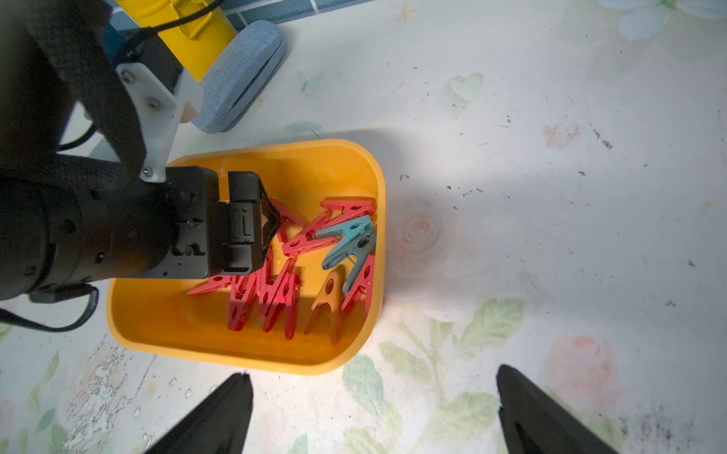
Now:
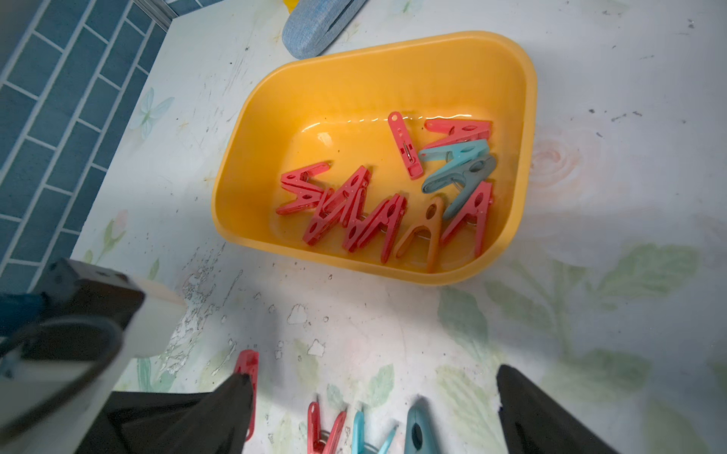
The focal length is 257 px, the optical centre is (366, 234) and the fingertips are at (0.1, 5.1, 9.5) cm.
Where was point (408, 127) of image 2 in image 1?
[308, 205]
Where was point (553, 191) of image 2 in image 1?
[425, 257]
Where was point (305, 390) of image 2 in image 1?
out of view
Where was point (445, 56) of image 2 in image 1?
[322, 155]
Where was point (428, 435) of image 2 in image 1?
out of view
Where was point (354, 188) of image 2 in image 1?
[261, 269]
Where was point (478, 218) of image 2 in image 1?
[367, 289]
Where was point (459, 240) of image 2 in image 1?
[358, 309]
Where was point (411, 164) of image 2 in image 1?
[310, 243]
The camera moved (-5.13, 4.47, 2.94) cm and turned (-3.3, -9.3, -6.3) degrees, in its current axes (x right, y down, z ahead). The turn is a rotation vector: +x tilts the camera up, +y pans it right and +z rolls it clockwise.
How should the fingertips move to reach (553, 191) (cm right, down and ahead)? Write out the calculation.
Same point in image 1: (425, 257)
Lens distortion: small
Corrected for the turn = (425, 257) rotated by (3.3, 9.3, 6.3) degrees = (468, 252)
Disparity in x = 468 − 553 = -85 px
Pixels from centre = 468 − 366 = 102 px
Depth = (focal length × move right − pixels from centre × move ahead) ÷ disparity = (257 × (-5.13) − 102 × 2.94) ÷ (-85) = (-1318.41 − 299.88) ÷ (-85) = -1618.29 ÷ (-85) = 19.0 cm
Right of the camera ≈ 13.9 cm
Down from the camera ≈ -3.0 cm
Offset = (right, down, depth) − fingertips = (13.9, -3.0, 19.0) − (0.1, 5.1, 9.5) = (13.8, -8.1, 9.5) cm
Between the fingers? no
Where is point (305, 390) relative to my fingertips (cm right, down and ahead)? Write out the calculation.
Same point in image 1: out of view, so can't triangulate
Estimated depth ≈ 22.2 cm
Right of the camera ≈ -5.2 cm
Down from the camera ≈ 12.6 cm
Offset = (right, down, depth) − fingertips = (-5.2, 12.6, 22.2) − (0.1, 5.1, 9.5) = (-5.3, 7.5, 12.7) cm
Between the fingers? no
